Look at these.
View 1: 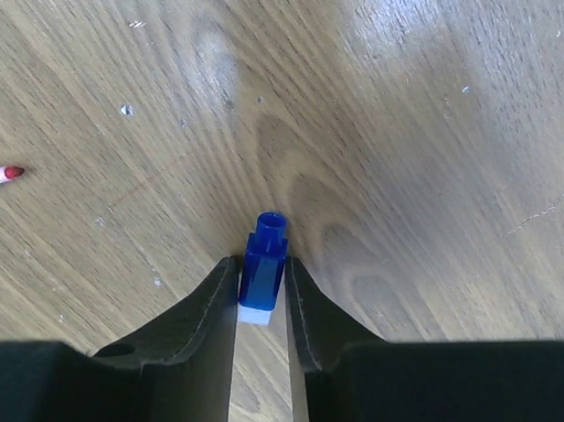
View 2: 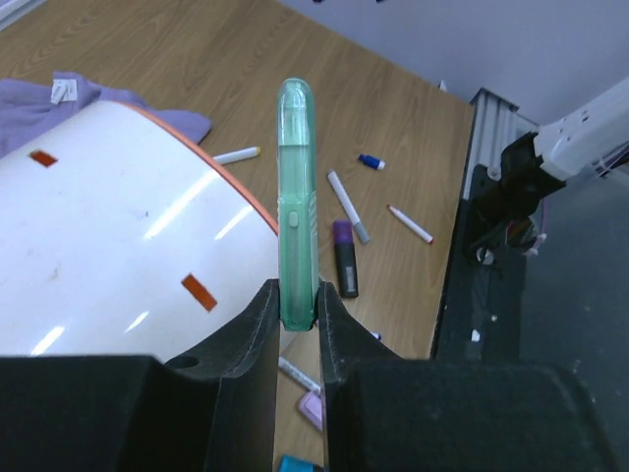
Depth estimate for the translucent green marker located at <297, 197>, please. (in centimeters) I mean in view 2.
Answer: 12.2
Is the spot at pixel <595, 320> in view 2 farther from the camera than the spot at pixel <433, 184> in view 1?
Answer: yes
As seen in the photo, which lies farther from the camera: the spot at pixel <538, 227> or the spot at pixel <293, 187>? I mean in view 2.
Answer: spot at pixel <538, 227>
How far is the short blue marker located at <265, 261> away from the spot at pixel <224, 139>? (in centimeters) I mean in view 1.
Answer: 4.1
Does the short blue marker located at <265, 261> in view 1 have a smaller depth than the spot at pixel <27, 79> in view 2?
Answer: yes
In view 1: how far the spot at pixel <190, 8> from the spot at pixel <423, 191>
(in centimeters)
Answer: 8.5
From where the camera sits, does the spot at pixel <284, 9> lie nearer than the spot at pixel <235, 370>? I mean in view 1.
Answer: yes
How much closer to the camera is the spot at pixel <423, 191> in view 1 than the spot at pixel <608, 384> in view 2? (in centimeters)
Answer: 42.7
